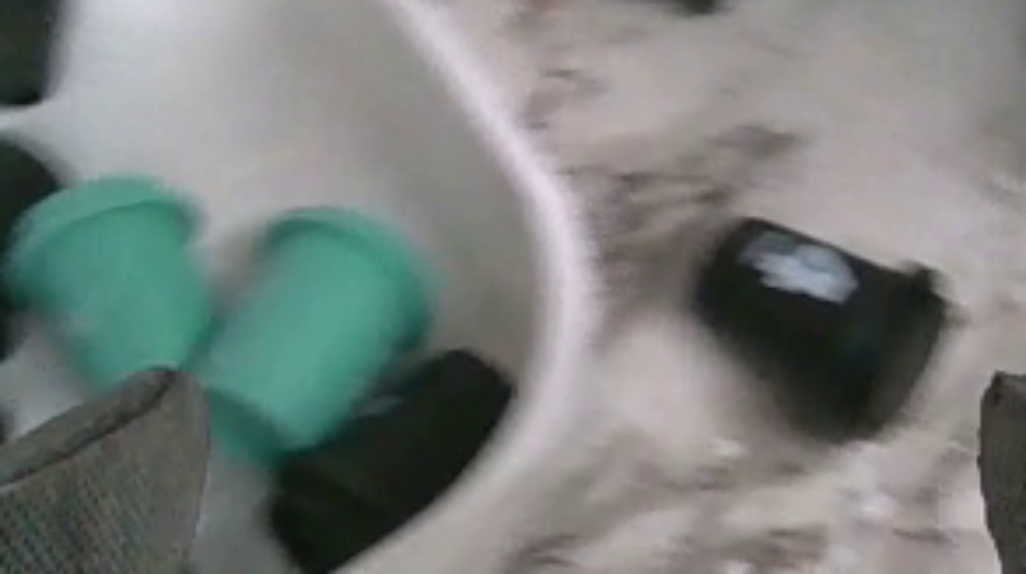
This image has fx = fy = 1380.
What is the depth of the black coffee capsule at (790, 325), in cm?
24.8
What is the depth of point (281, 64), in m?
0.307
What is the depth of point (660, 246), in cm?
28.5
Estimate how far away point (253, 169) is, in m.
0.294
